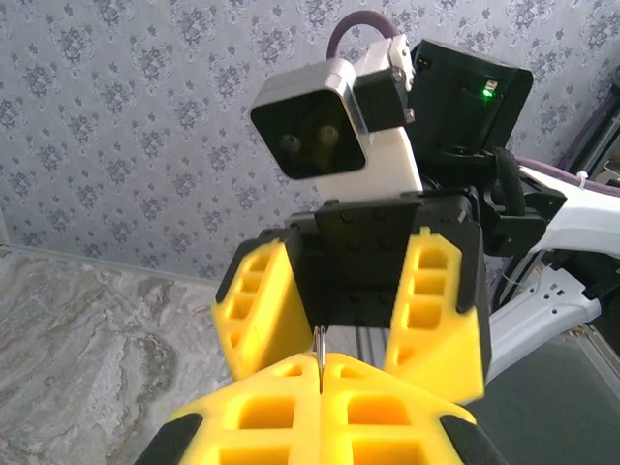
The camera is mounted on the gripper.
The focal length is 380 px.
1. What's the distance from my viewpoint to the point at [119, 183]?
68.2 cm
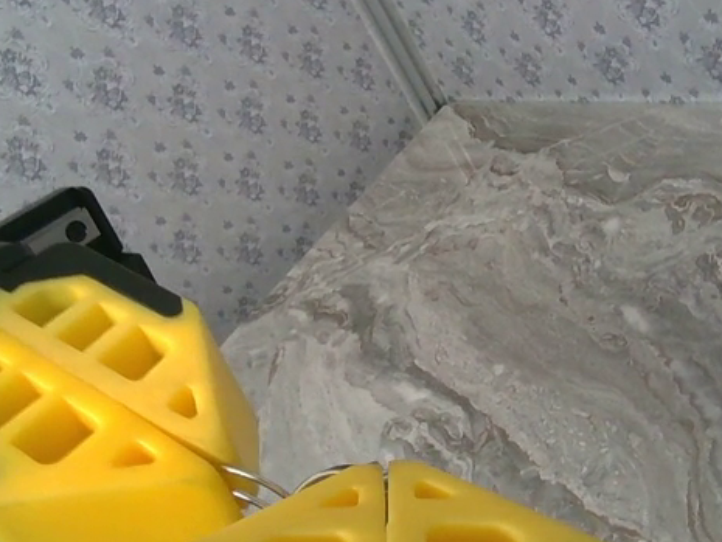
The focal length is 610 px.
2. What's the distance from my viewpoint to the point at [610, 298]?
48.8 cm
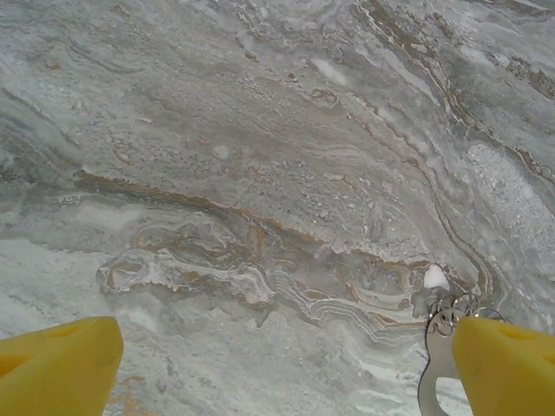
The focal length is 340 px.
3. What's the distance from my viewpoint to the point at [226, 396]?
19.6 cm
